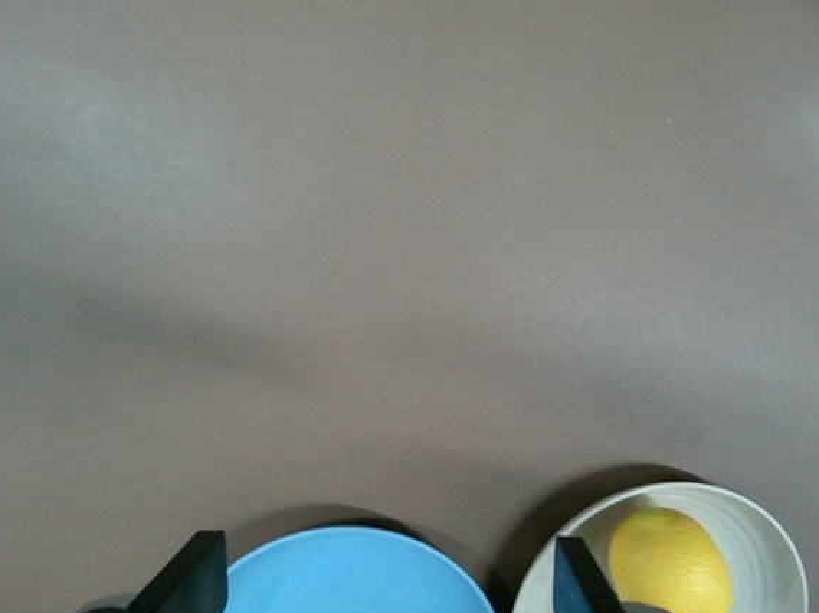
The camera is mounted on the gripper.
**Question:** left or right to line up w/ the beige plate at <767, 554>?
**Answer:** Right

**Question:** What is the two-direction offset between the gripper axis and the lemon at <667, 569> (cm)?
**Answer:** 14.1 centimeters right; 6.8 centimeters down

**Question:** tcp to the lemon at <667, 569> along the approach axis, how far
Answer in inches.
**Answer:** 5.2 inches

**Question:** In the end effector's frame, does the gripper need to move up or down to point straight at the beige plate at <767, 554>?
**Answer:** Down

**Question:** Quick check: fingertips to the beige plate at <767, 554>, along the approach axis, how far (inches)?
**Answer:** 7.2 inches

